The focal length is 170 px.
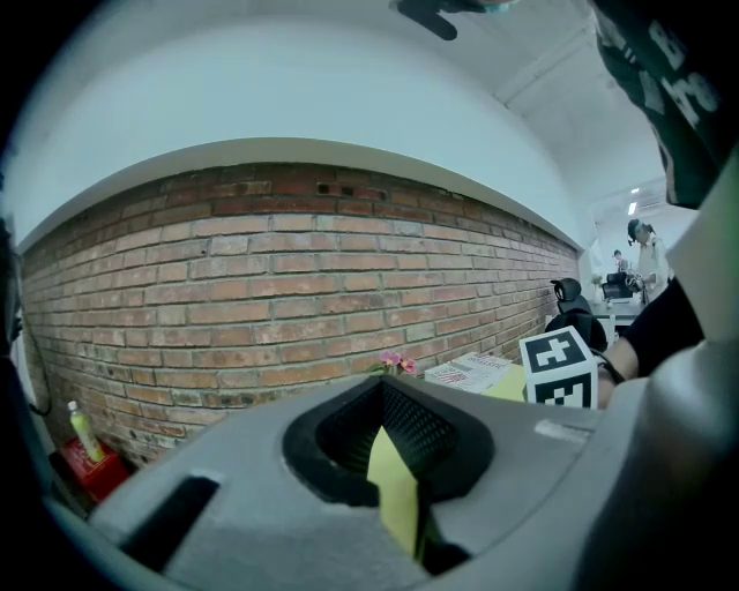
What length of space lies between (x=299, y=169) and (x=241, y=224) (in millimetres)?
241

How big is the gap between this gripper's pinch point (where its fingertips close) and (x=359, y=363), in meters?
0.39

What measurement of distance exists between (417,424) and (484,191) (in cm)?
82.5

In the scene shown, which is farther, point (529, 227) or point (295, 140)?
point (529, 227)

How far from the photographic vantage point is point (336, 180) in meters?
0.48

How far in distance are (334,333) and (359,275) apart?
17.6cm

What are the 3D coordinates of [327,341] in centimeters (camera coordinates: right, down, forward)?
(-12.0, 12.7, 45.0)

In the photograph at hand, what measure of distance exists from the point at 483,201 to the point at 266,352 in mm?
1010

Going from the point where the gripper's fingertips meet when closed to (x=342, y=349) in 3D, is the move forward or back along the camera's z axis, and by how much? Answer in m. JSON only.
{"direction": "forward", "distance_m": 0.351}

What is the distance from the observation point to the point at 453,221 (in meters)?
0.64

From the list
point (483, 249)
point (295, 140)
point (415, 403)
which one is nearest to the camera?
point (415, 403)

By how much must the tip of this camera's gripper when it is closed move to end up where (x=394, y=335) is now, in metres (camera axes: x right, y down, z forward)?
(0.059, 0.073, 0.407)

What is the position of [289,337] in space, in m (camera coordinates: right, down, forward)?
(-0.214, 0.113, 0.417)

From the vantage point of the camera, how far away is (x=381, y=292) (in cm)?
51.2

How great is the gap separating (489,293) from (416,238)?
0.43 meters

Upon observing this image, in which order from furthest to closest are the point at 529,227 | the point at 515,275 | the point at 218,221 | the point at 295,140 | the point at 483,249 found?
the point at 529,227
the point at 515,275
the point at 483,249
the point at 218,221
the point at 295,140

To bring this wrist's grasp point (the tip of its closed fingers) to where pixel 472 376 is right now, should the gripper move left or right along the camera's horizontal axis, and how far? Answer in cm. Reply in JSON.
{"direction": "right", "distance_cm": 27.8}

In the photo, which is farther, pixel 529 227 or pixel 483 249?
pixel 529 227

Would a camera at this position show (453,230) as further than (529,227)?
No

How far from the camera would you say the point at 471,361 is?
1.722 ft

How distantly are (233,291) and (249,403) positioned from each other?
0.30 m

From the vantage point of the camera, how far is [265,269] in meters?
0.41

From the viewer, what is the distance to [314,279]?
449 mm

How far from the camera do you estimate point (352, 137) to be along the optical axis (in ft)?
1.19

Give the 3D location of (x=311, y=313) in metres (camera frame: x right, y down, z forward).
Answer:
(-0.160, 0.052, 0.440)

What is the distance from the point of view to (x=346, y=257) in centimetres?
48.3

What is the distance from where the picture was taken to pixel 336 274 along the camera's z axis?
1.554 ft
